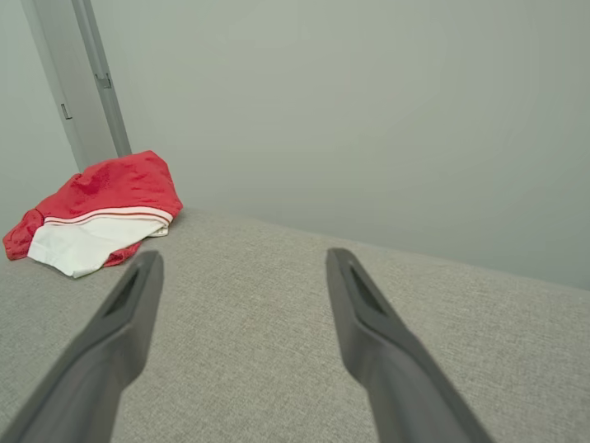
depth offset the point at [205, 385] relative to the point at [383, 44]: -34 cm.
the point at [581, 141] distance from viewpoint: 52 cm.
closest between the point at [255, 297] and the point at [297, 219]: The point at [255, 297].
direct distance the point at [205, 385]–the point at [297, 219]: 56 cm.
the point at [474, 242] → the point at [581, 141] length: 18 cm.
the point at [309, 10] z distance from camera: 62 cm.
